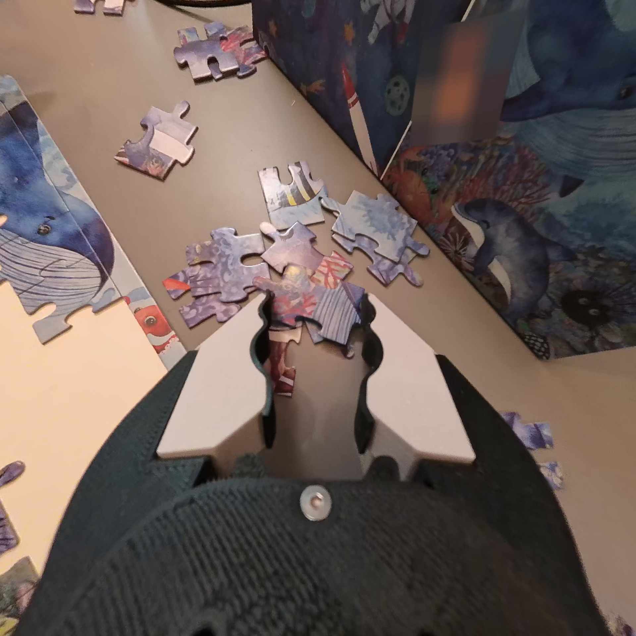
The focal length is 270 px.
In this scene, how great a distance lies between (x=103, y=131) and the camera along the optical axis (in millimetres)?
179

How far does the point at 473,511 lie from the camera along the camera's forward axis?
5.2 centimetres

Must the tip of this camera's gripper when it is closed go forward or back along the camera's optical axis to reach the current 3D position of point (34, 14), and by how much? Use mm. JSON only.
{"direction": "forward", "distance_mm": 45}

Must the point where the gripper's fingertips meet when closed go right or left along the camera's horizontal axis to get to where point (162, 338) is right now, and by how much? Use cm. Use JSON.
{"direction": "left", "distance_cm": 8.8}

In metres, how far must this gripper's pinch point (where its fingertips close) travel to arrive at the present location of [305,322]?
0.020

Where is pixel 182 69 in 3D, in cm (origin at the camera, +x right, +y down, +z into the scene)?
(-9.9, -18.1, 19.4)

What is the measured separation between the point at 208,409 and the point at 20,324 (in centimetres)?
16.0

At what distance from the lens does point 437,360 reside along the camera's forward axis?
8.8 centimetres

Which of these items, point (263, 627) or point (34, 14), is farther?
point (34, 14)

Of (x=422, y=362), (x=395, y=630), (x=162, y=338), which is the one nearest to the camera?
(x=395, y=630)

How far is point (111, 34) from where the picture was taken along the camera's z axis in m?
0.197

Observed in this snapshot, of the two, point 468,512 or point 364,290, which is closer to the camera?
point 468,512

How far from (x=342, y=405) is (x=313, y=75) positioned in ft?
0.692

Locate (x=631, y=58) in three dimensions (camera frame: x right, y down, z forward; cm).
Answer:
(9.6, -7.9, 8.1)

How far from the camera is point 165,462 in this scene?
2.37 inches

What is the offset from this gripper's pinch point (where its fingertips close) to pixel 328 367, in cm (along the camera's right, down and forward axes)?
(0.6, 4.3, 0.1)

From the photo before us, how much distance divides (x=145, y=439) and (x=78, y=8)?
0.323m

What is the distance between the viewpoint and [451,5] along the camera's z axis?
0.348 ft

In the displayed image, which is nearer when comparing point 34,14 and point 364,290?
point 364,290

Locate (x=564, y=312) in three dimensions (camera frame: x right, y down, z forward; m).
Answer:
(0.124, -0.003, 0.134)

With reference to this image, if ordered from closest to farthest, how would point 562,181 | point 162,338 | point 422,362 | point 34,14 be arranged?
point 422,362
point 562,181
point 162,338
point 34,14

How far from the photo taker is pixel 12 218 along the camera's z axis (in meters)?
0.162

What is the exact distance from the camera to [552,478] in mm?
146

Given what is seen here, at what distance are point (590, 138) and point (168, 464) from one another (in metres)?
0.169

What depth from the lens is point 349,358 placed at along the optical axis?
0.155 metres

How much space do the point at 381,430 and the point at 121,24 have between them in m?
0.325

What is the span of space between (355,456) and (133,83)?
287 mm
